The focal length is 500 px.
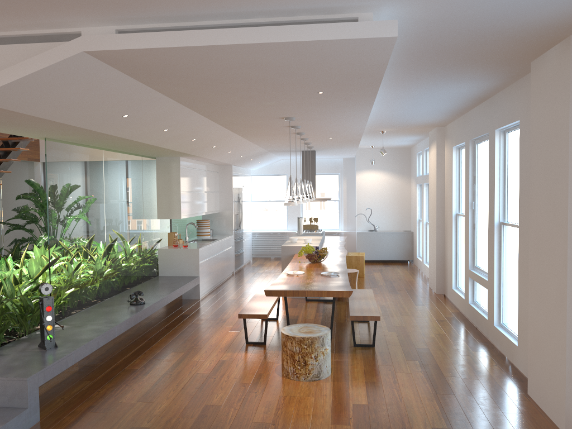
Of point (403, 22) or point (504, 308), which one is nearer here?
point (403, 22)

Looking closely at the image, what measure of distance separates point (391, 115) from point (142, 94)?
374cm

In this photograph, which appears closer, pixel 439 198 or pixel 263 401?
pixel 263 401

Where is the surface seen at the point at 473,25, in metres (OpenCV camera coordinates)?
(1.17, -1.17, 3.07)

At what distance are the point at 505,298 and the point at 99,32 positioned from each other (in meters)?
4.60

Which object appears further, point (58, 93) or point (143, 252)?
point (143, 252)

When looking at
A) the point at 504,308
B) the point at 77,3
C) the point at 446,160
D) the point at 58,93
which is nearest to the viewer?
the point at 77,3

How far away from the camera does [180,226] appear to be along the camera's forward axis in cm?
908

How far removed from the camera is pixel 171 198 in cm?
787

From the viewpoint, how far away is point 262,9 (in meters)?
2.75

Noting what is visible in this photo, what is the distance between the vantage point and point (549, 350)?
3.65m

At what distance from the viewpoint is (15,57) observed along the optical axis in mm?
3077

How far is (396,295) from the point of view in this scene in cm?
803

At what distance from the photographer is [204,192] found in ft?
30.4

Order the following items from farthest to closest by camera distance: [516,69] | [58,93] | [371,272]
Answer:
[371,272]
[516,69]
[58,93]

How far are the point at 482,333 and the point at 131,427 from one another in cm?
411

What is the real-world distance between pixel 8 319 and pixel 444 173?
6.34 metres

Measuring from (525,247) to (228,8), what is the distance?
11.0 ft

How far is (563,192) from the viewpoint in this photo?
340 cm

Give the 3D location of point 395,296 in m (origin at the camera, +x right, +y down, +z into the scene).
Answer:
(1.75, 1.31, 7.95)

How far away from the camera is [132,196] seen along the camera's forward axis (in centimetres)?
699

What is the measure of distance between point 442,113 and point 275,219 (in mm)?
6978

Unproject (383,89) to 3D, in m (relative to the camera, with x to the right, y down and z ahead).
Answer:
(0.98, -1.25, 4.97)
